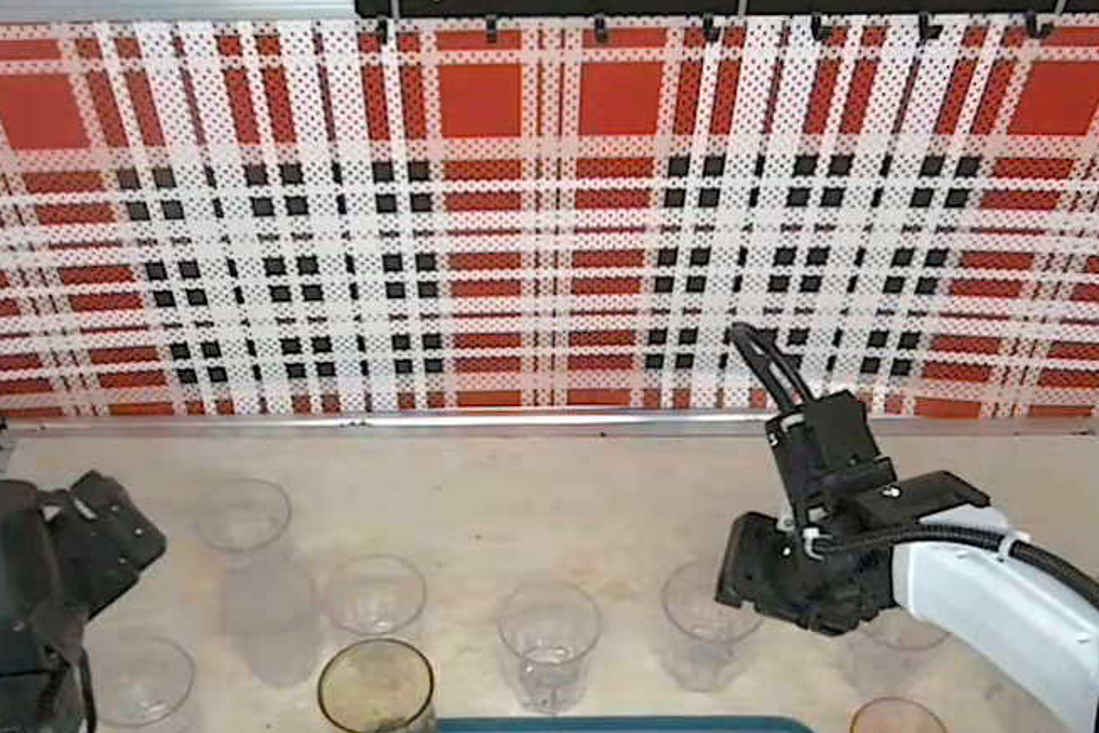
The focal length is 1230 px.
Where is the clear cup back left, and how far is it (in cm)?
(243, 518), 112.0 cm
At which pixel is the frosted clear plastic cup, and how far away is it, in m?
(268, 602), 0.990 m
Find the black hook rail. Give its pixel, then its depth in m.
(597, 0), 0.897 m
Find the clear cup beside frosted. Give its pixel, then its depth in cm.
(364, 593), 106.9 cm
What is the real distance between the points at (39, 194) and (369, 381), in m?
0.356
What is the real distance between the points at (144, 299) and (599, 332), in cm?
44.0
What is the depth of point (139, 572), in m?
0.776
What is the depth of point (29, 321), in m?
1.175
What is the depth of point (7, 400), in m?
1.254
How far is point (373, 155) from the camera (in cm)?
105.4
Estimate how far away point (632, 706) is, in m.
1.049
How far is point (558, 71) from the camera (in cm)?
99.0
